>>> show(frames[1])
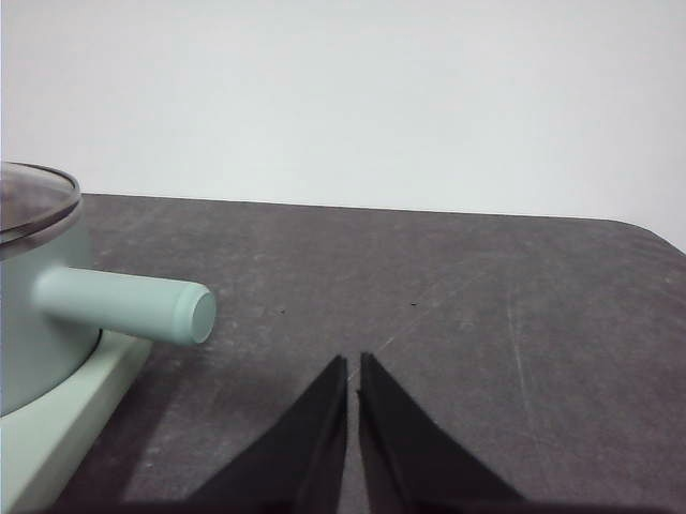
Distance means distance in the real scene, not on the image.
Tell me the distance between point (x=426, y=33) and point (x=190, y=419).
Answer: 55.7 centimeters
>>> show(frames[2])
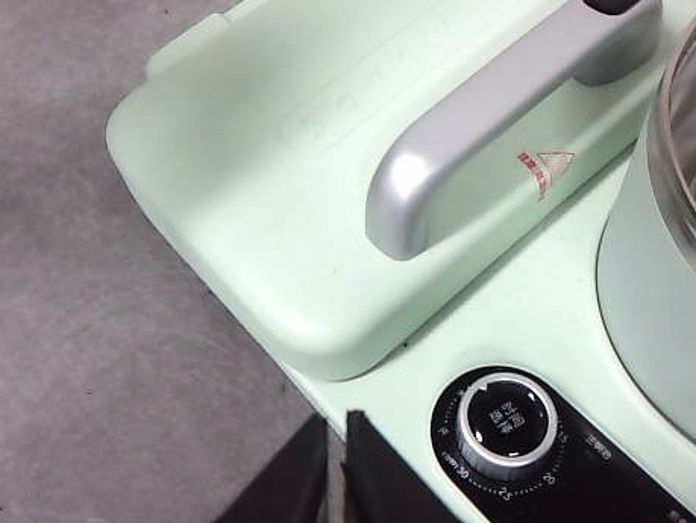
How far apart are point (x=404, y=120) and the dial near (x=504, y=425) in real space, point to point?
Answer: 12.6 centimeters
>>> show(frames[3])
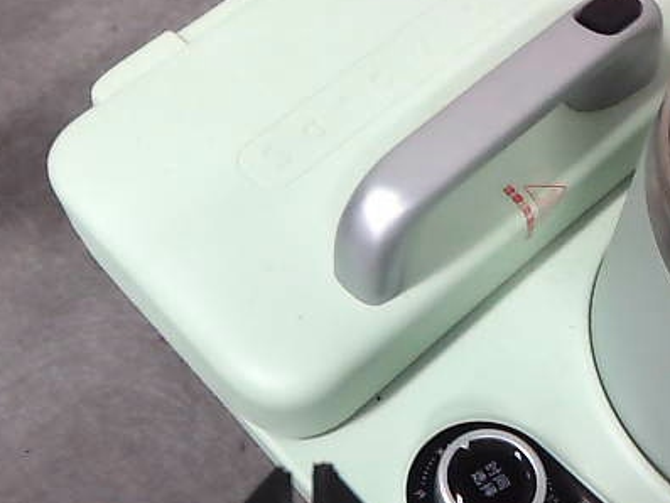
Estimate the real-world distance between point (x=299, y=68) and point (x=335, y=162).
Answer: 5.2 centimeters
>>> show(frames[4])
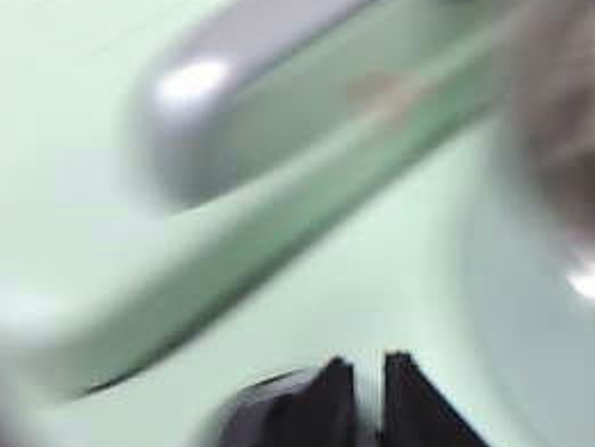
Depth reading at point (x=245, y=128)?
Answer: 26.7 centimeters
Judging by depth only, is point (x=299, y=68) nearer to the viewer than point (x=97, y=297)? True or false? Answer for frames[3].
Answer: true
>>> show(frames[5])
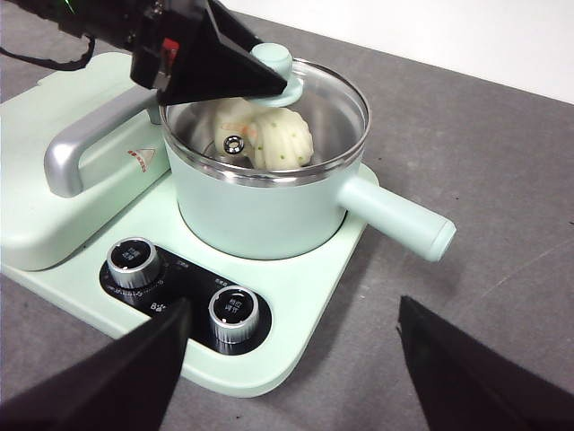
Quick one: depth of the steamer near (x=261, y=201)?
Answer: 27.3 centimeters
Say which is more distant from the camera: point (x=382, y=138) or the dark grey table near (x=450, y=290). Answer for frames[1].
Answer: point (x=382, y=138)
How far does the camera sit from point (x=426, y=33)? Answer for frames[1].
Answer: 64.5 centimeters
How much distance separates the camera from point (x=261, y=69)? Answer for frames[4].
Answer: 25.0 centimeters
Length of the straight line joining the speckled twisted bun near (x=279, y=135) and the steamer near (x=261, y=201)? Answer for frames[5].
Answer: 6.4 centimeters
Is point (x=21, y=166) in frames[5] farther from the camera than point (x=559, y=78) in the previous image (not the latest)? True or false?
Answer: true
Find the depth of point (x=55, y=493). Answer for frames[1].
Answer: 22.8 centimeters
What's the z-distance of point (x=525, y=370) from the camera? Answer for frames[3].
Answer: 27.0 centimeters
